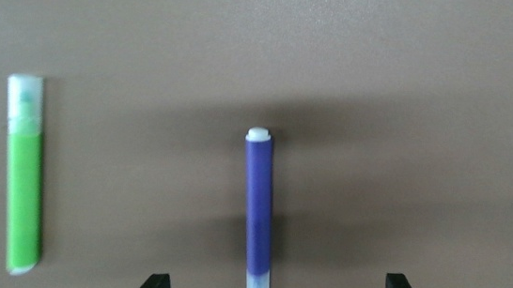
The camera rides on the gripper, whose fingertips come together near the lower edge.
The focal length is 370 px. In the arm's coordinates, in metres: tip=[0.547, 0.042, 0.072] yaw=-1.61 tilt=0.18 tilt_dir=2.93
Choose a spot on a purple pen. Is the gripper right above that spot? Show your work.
Purple pen: pixel (258, 226)
Spot straight below the gripper: (289, 210)
Offset right in the image ≈ -0.020 m
Offset up in the image ≈ -0.008 m
Image right, in the arm's axes = (cos(yaw), sin(yaw)) = (cos(-1.61), sin(-1.61)) = (-0.039, -0.999)
Image up, in the arm's axes = (-sin(yaw), cos(yaw)) = (0.999, -0.039)
Move = offset right × image right + offset up × image up = -0.020 × (-0.039, -0.999) + (-0.008) × (0.999, -0.039) = (-0.007, 0.020) m
Target = tip + move = (0.547, 0.042) + (-0.007, 0.020) = (0.540, 0.062) m
Length of the move = √((-0.007)² + 0.020²) = 0.021 m
Lined up (within 0.02 m)? 0.021 ≥ 0.02, so no
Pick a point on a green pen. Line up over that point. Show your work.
Green pen: pixel (25, 174)
Spot straight below the gripper: (289, 210)
Offset right in the image ≈ -0.165 m
Offset up in the image ≈ 0.029 m
Image right, in the arm's axes = (cos(yaw), sin(yaw)) = (cos(-1.61), sin(-1.61)) = (-0.039, -0.999)
Image up, in the arm's axes = (-sin(yaw), cos(yaw)) = (0.999, -0.039)
Move = offset right × image right + offset up × image up = -0.165 × (-0.039, -0.999) + 0.029 × (0.999, -0.039) = (0.035, 0.164) m
Target = tip + move = (0.547, 0.042) + (0.035, 0.164) = (0.582, 0.206) m
Length of the move = √(0.035² + 0.164²) = 0.168 m
Already lined up (within 0.02 m)? 0.168 ≥ 0.02, so no
